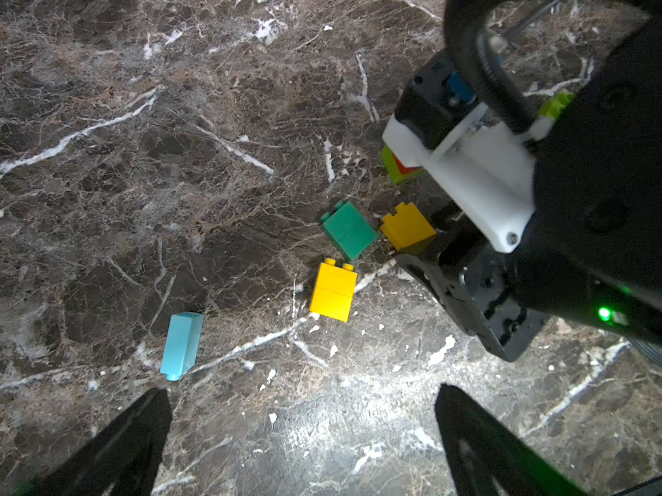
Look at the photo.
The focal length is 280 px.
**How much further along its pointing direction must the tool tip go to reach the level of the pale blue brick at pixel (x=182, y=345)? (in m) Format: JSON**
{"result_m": 0.085}

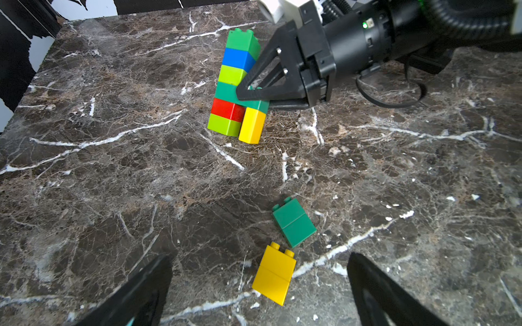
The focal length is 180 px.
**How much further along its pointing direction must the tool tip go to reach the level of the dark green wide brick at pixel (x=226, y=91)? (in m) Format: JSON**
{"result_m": 0.177}

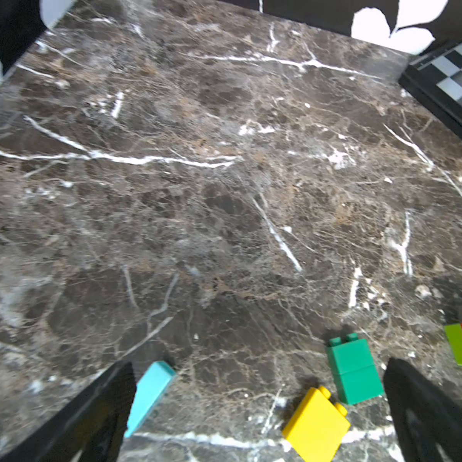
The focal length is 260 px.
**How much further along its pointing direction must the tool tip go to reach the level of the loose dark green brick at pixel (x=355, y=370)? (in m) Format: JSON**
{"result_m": 0.071}

